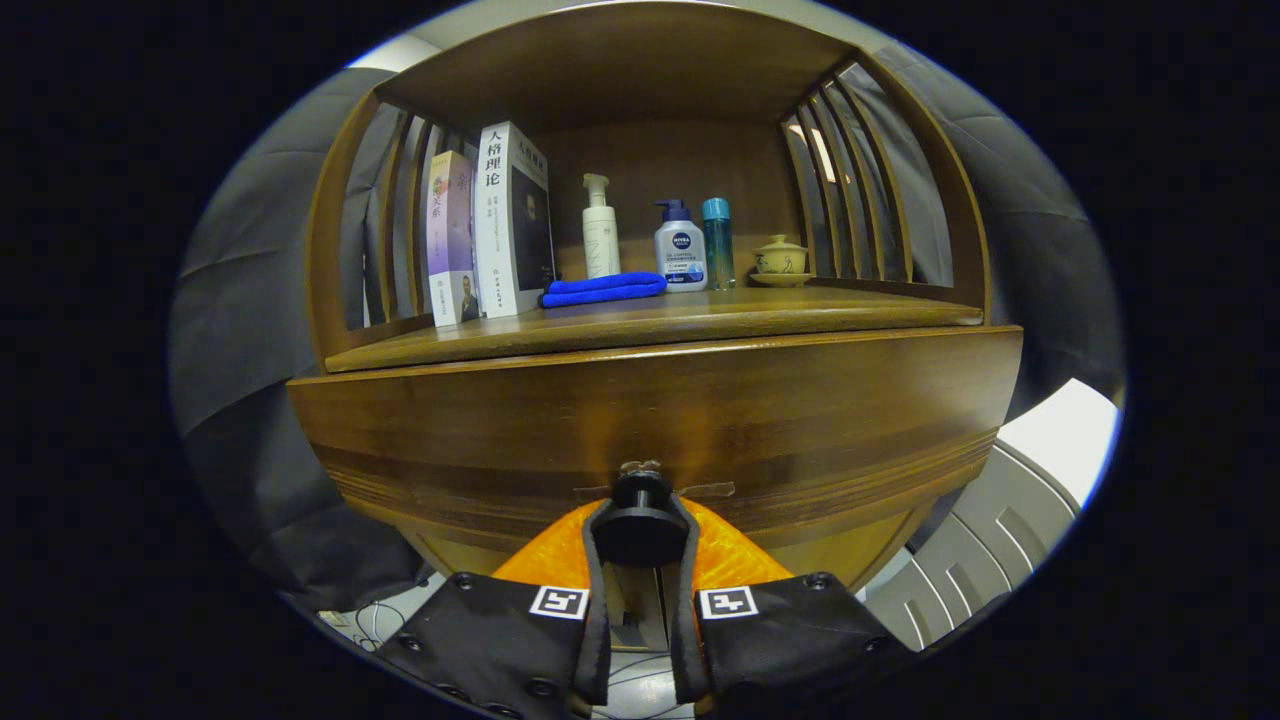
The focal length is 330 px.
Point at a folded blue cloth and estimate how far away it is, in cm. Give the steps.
Location: (602, 290)
Edge pixels: (543, 296), (666, 281)
Size in pixels = √((666 - 543)² + (296 - 281)²) = 124 px
True size ≈ 13.4 cm
Distance from the camera = focal length × true size / size in pixels = 330 × 13.4 / 124 = 35.7 cm
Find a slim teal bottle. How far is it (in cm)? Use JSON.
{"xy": [716, 241], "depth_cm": 37.5}
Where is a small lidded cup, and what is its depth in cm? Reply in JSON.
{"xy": [780, 259], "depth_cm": 37.8}
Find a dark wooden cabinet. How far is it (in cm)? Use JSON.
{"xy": [499, 401], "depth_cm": 13.1}
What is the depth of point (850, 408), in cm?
12.9
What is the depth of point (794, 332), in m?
0.133
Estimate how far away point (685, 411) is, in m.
0.130
